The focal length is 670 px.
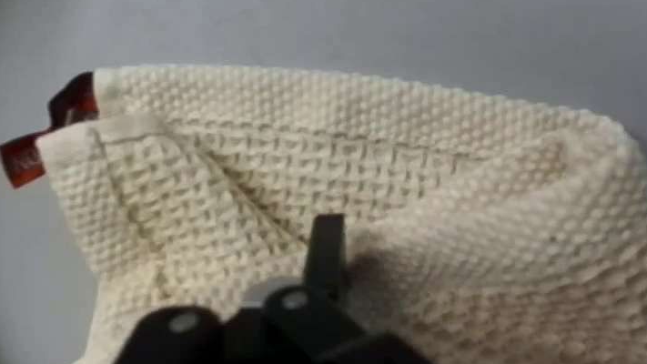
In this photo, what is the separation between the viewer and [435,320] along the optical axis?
15.2 centimetres

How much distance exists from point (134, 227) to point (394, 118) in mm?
72

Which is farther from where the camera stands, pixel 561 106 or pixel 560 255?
pixel 561 106

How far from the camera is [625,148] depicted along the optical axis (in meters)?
0.142

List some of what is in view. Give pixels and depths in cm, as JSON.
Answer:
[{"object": "beige cloth", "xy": [379, 187], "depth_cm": 16.6}]

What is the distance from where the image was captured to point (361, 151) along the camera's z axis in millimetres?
166

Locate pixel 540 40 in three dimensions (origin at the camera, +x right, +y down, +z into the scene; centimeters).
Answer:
(5.7, -3.7, 17.1)

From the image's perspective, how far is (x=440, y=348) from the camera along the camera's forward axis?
0.506ft

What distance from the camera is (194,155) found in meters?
0.171

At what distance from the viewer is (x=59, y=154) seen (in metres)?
0.173

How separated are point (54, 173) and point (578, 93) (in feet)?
0.447

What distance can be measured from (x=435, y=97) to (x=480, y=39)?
2.5cm

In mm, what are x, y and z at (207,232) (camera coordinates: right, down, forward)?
(-29, 13, 170)

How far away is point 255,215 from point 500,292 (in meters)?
0.063

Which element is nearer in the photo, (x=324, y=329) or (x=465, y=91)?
(x=324, y=329)

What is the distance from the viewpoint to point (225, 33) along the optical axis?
0.190 metres

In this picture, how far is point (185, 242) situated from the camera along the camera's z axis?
0.171 metres
